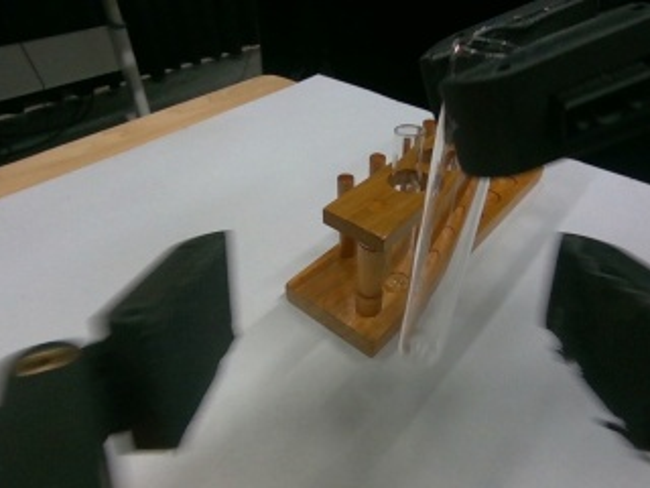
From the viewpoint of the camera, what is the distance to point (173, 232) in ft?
1.080

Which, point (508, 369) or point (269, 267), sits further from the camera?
point (269, 267)

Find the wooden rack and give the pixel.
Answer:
(397, 253)

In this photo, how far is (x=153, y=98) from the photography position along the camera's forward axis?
206.4cm

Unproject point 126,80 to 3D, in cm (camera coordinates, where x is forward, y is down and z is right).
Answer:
(165.7, -60.2, -72.5)

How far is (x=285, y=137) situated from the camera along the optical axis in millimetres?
440

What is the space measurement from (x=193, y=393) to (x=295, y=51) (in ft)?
4.735

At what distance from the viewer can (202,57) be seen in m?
2.324

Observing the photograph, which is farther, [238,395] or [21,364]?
[238,395]

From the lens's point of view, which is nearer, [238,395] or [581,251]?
[581,251]

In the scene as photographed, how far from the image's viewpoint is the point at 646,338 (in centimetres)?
6.5

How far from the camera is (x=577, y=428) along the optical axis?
0.681 ft

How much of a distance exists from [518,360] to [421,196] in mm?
110

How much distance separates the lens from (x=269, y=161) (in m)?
0.404

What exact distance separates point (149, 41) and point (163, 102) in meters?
0.329

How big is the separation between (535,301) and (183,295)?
0.823 ft

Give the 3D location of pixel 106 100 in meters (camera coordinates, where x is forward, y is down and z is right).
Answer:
(2.015, -0.639, -0.970)

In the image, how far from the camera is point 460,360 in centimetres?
23.9
